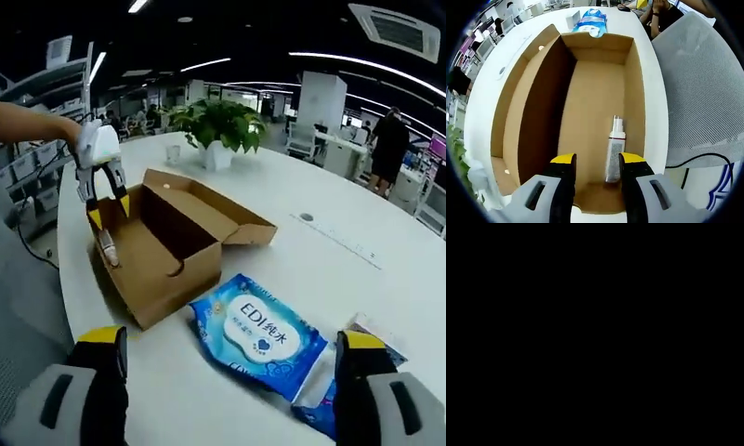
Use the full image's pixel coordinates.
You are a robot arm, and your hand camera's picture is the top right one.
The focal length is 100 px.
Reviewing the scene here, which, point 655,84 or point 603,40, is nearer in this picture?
point 603,40

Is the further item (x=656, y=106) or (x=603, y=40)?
(x=656, y=106)

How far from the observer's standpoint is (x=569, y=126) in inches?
7.33

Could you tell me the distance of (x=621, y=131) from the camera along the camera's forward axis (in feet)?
0.53

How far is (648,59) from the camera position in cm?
24.8

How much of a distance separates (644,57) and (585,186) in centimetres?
37.3

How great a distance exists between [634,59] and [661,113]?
0.14 m

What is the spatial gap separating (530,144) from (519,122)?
3.7cm

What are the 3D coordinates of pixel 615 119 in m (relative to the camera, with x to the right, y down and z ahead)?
(0.031, 0.016, 0.174)

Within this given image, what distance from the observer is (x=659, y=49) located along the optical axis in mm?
258

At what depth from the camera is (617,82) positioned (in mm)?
218

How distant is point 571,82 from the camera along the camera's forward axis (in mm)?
214

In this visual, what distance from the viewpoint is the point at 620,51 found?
0.617ft

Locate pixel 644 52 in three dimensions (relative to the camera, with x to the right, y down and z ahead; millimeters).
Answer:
(152, -194, 258)

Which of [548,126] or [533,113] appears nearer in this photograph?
[533,113]

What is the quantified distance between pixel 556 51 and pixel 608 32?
0.813ft

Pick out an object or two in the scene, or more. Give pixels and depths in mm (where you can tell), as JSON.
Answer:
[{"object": "blue wipes pack", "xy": [592, 20]}, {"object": "white round table", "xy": [650, 79], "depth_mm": 228}, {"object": "small tube", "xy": [614, 153], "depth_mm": 149}, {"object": "open shoe box", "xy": [585, 83], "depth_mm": 213}, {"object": "grey mesh chair", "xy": [702, 92]}]

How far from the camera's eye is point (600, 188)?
15.2 centimetres
